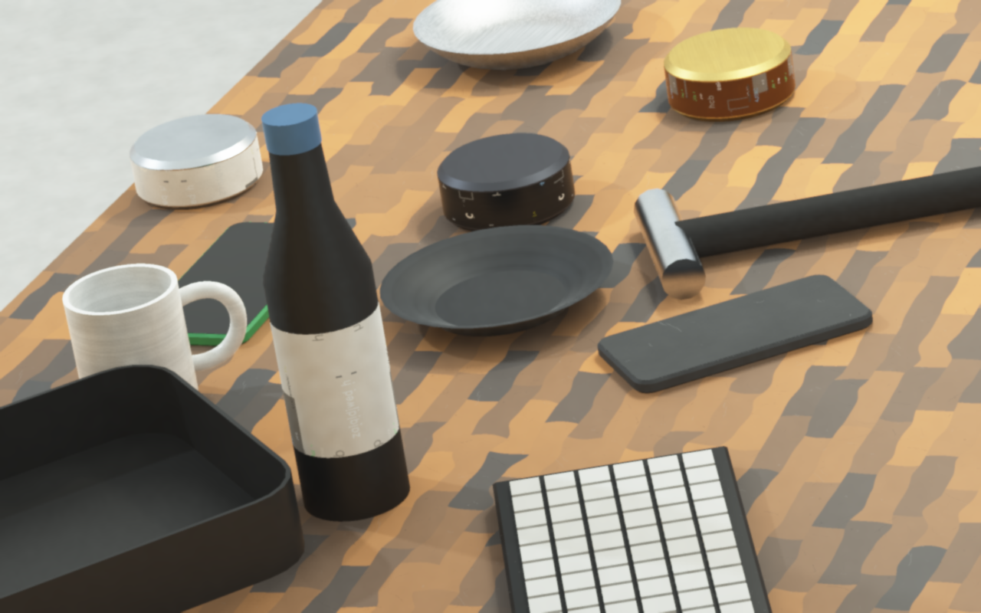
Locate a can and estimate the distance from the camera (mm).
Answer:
[730,74], 2612 mm

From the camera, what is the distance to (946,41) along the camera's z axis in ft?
8.85

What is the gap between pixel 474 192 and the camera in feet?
8.22

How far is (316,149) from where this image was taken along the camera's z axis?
6.976ft

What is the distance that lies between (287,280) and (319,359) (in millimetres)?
48

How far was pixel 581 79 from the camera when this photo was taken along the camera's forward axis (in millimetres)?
2731

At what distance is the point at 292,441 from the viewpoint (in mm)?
2200

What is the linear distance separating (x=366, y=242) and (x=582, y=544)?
483mm

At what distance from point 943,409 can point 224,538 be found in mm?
407

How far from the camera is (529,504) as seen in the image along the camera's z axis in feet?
7.04

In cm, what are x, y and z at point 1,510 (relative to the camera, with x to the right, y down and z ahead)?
(-27.7, 11.5, 226.2)

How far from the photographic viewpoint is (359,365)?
2.16 m

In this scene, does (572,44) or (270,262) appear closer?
(270,262)

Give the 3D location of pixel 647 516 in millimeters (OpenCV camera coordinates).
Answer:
(83, 111, 2116)

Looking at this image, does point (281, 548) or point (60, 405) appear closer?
point (281, 548)

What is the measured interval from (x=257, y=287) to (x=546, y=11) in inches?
17.65

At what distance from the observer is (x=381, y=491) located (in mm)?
2193
